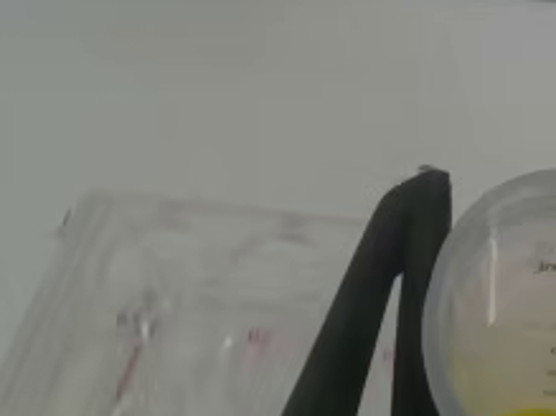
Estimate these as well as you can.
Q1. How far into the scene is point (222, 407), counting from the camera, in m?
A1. ~0.290 metres

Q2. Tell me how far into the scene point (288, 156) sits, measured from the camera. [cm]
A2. ~36.0 centimetres

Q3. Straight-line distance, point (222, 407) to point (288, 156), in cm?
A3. ~11.6 centimetres

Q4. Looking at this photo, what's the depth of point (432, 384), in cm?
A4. ~8.3 centimetres

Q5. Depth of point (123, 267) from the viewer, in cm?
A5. ~34.4 centimetres

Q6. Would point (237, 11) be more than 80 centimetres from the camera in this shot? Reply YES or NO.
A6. NO

